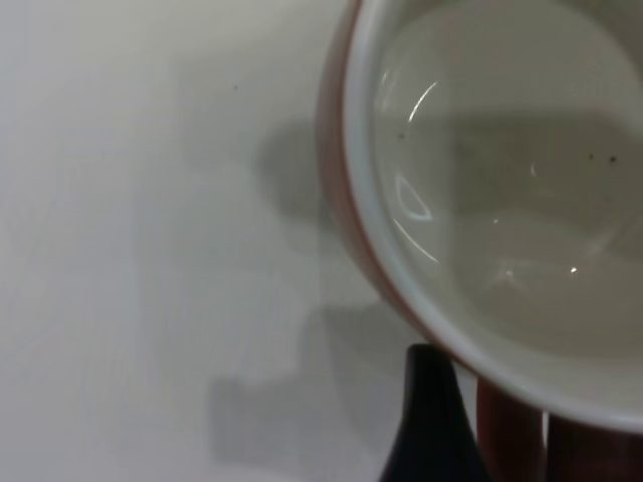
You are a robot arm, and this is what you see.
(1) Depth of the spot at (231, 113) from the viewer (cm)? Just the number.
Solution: 18.7
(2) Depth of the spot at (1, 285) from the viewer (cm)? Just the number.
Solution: 19.8
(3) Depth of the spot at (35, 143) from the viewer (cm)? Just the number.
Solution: 19.1
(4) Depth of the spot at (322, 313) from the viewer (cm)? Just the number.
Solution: 19.1
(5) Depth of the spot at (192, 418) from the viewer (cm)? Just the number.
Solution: 19.8
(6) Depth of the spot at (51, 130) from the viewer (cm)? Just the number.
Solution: 19.1
